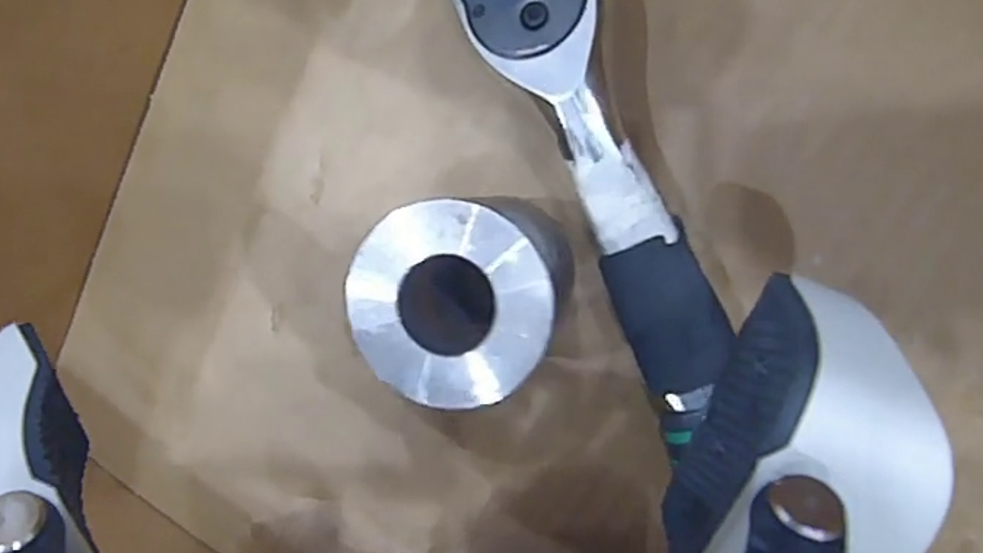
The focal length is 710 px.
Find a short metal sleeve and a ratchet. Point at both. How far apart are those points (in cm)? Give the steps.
Short metal sleeve: at (452, 320), depth: about 13.5 cm
Ratchet: at (554, 66), depth: about 14.0 cm
Offset in the image plane: about 5.4 cm
Depth offset = 14.0 - 13.5 = 0.5 cm
Distance = sqrt(offset in the image plane^2 + depth offset^2) = sqrt(5.4^2 + 0.5^2) = 5.4 cm
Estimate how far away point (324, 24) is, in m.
0.177
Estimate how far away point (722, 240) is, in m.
0.154
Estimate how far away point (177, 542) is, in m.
0.207
